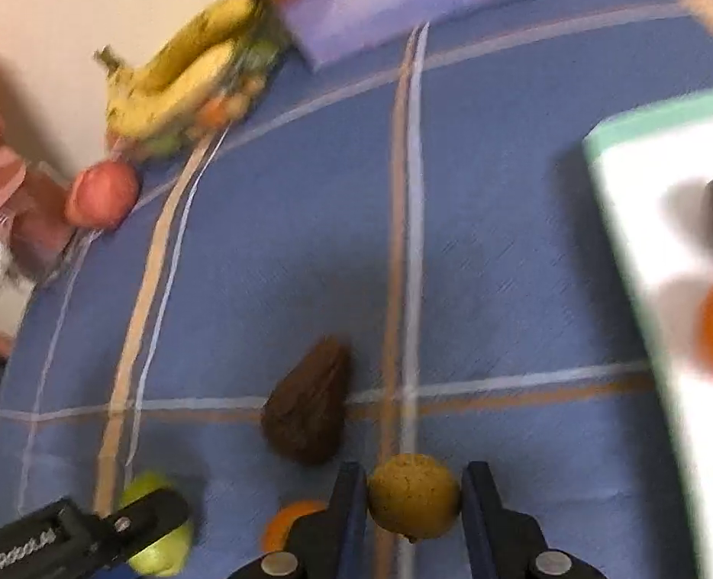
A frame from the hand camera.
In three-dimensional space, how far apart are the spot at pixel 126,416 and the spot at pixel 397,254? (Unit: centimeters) 21.8 centimeters
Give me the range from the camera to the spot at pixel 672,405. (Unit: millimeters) 103 millimeters
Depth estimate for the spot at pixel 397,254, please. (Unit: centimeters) 22.2 centimeters
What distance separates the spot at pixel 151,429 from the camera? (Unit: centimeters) 26.7 centimeters
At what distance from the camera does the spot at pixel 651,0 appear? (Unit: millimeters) 222 millimeters
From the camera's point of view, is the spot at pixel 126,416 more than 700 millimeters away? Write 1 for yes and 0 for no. 0
